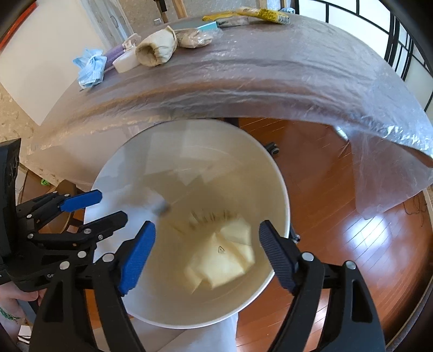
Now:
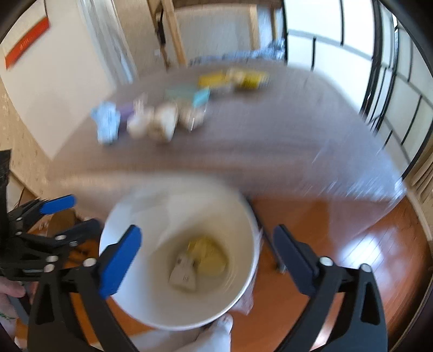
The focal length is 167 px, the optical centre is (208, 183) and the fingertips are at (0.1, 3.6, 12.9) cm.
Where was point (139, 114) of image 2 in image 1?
[129, 49]
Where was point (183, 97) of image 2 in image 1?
[184, 28]
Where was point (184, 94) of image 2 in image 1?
[185, 27]
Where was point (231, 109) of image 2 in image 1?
[244, 34]
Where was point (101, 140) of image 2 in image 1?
[82, 82]
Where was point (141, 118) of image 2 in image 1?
[131, 51]
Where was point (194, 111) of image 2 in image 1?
[198, 33]
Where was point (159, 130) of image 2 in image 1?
[151, 49]
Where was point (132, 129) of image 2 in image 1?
[120, 63]
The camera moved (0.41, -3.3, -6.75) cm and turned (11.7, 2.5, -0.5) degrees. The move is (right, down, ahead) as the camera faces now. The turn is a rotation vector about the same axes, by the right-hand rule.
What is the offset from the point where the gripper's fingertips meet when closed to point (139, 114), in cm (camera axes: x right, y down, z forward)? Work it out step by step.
Same point in image 1: (129, 49)
Lens distortion: too large to triangulate
Estimated depth ≈ 25.3 cm
Right of the camera ≈ -11.9 cm
Down from the camera ≈ -11.9 cm
From the fingertips = (right, down, depth) - fingertips = (-11.9, -11.9, 25.3) - (0.1, 3.6, 12.9) = (-12.0, -15.5, 12.4) cm
Between the fingers? no
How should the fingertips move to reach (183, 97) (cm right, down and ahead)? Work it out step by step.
Same point in image 1: (184, 28)
Lens distortion: too large to triangulate
Estimated depth ≈ 26.8 cm
Right of the camera ≈ -4.5 cm
Down from the camera ≈ -15.4 cm
From the fingertips = (right, down, depth) - fingertips = (-4.5, -15.4, 26.8) - (0.1, 3.6, 12.9) = (-4.6, -19.0, 13.9) cm
Between the fingers? no
